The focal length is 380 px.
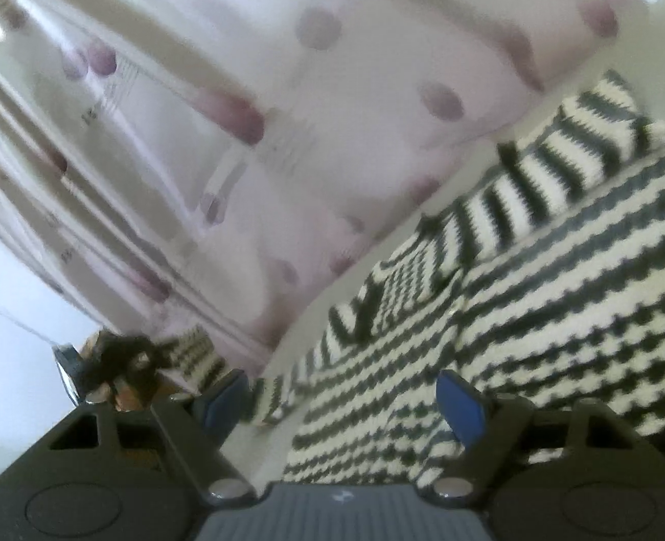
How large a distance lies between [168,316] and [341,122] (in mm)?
898

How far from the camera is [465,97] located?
528mm

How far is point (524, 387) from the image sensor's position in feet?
0.601

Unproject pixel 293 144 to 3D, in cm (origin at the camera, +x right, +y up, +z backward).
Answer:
(-6.8, 21.7, -62.6)

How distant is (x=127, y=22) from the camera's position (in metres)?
0.539

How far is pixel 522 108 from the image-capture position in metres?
0.501

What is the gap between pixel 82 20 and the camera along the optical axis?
1.718 feet

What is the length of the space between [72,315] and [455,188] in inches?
63.37

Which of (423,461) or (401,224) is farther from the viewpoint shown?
(401,224)

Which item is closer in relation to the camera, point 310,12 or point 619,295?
point 619,295

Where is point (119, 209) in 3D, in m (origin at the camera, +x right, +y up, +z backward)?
(-0.522, 0.153, -0.818)

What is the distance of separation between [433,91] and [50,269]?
1.391 meters

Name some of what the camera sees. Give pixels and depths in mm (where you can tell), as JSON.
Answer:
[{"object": "black-and-white zigzag knit garment", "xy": [577, 302], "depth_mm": 189}, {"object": "white table", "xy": [479, 161]}]

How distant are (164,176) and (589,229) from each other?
858 millimetres

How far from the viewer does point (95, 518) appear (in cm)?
4.0

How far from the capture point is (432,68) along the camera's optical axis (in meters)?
0.517

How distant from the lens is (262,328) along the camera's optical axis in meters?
0.958

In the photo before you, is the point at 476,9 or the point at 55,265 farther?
the point at 55,265
